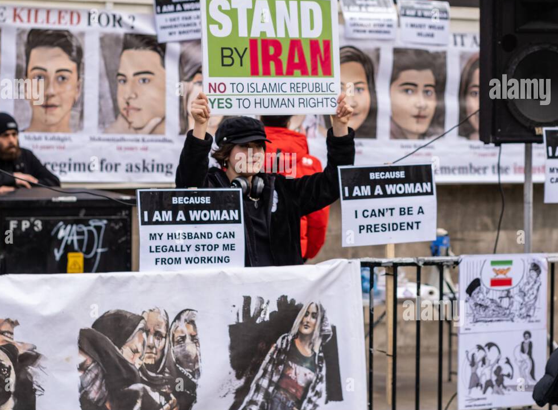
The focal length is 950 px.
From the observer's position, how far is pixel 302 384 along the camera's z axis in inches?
170

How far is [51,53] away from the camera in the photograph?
7900 mm

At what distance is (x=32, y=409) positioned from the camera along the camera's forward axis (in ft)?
12.8

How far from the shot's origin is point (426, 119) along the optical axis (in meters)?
8.95

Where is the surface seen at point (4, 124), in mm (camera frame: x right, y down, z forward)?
(-2052, -607, 7053)

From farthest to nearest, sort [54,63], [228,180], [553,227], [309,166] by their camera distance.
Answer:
[553,227] → [54,63] → [309,166] → [228,180]

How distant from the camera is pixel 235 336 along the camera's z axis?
4.22 metres

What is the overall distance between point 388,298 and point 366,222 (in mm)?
2288

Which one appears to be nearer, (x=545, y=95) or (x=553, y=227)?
(x=545, y=95)

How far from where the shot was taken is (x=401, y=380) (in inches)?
317

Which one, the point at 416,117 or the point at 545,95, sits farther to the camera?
the point at 416,117

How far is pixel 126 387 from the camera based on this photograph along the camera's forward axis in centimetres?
407

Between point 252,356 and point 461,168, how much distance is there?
5221 millimetres

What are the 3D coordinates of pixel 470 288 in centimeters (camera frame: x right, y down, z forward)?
(104, 45, 516)

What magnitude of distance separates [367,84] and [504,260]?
3851 mm

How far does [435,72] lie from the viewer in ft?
29.5

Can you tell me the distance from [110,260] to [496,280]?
2734 mm

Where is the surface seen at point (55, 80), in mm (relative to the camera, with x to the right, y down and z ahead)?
(-1887, -1054, 7955)

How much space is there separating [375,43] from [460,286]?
13.5 ft

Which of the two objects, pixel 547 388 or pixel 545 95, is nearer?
pixel 547 388

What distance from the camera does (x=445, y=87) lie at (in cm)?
901

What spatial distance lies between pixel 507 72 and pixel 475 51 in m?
3.71

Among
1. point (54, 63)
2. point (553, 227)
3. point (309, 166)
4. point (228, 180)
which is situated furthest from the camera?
point (553, 227)
